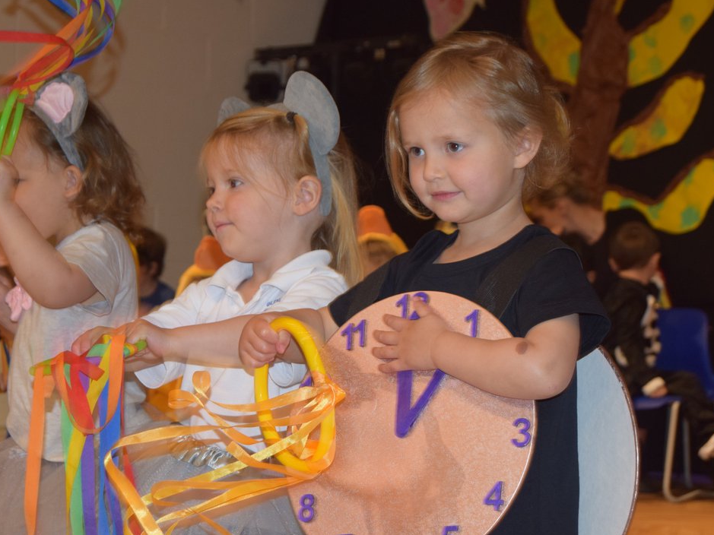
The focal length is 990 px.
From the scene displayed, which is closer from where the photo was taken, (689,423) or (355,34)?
(689,423)

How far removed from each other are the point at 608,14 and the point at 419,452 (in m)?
5.13

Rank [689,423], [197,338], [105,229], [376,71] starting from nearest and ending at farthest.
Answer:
1. [197,338]
2. [105,229]
3. [689,423]
4. [376,71]

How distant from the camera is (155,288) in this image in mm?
5063

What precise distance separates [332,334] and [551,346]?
0.43 metres

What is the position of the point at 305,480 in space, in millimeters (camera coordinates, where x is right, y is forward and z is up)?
(-74, 1413, -305)

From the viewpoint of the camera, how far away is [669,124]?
5.77 meters

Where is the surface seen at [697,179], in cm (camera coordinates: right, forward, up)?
(194, 568, 50)

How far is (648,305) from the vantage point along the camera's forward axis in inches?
206

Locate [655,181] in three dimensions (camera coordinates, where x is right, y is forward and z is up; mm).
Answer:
(1750, 5835, 506)

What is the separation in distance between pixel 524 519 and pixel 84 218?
1293 millimetres

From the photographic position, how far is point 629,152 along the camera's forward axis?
5.92m

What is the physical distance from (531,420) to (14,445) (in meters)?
1.23

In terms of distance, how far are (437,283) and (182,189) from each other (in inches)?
200

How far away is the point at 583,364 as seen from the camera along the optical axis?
1.50 metres

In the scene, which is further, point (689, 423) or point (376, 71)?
point (376, 71)

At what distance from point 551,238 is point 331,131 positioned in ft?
1.80

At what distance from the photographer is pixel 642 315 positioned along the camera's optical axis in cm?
525

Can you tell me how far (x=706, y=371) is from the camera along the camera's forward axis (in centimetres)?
542

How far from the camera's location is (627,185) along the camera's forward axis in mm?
5941

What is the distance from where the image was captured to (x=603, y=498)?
1429 mm

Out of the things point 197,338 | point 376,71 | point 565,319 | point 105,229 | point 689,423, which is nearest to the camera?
point 565,319

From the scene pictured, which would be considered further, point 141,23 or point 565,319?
point 141,23
